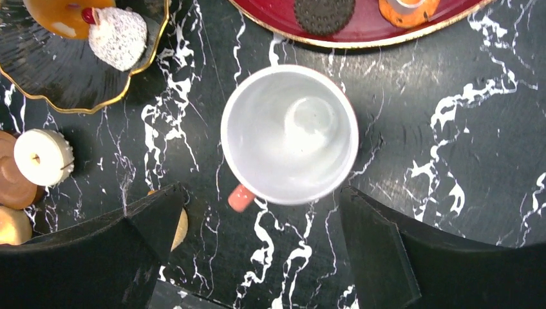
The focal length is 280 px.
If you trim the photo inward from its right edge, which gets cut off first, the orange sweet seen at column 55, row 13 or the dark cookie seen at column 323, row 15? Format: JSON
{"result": "the dark cookie"}
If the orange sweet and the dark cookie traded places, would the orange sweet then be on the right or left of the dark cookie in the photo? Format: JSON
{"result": "right"}
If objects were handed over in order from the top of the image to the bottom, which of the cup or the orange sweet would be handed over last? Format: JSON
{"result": "the cup"}
